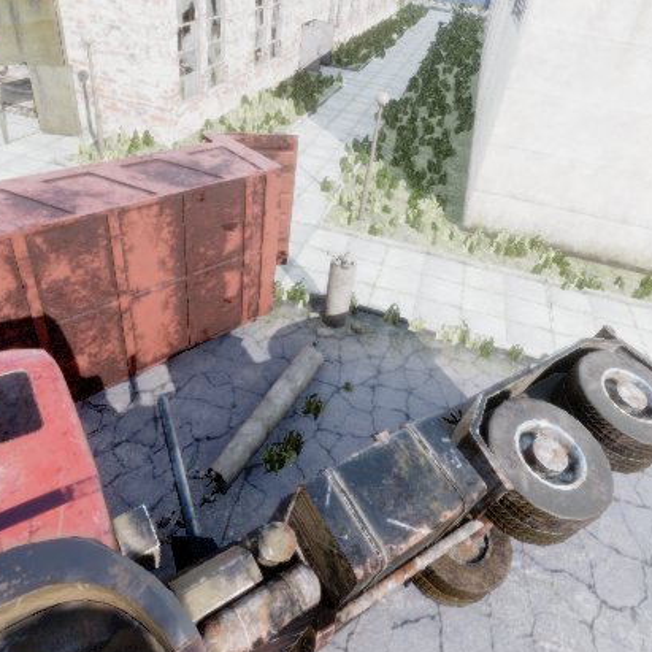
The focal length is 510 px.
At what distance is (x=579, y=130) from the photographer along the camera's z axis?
11903mm

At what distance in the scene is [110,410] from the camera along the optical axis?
26.4ft

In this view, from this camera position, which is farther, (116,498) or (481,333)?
(481,333)

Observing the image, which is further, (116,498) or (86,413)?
(86,413)

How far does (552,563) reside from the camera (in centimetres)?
702

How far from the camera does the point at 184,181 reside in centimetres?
757

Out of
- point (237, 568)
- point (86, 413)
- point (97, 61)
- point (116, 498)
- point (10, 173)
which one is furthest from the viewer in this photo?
point (97, 61)

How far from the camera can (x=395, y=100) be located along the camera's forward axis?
73.1ft

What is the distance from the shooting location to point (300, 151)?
57.5 feet

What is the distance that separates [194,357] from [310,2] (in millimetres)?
24180

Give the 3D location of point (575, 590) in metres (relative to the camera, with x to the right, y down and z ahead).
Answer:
(3.21, 3.38, 6.78)

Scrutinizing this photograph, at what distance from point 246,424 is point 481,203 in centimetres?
937

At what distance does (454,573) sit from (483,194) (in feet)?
33.3

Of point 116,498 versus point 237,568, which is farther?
point 116,498

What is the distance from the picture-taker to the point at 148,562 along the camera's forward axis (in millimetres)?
3864

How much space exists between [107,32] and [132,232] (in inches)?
448

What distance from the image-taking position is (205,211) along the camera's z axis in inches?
307

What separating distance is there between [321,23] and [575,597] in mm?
29063

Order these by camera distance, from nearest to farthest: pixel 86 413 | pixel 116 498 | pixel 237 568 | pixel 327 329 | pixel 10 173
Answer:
pixel 237 568, pixel 116 498, pixel 86 413, pixel 327 329, pixel 10 173

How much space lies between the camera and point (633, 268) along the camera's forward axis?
44.6ft

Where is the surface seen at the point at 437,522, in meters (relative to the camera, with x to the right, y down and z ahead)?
(0.86, 1.50, 4.02)

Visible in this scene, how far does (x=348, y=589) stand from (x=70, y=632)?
74.7 inches

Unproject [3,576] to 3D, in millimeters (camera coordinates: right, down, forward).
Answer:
(-1960, 1510, 3234)
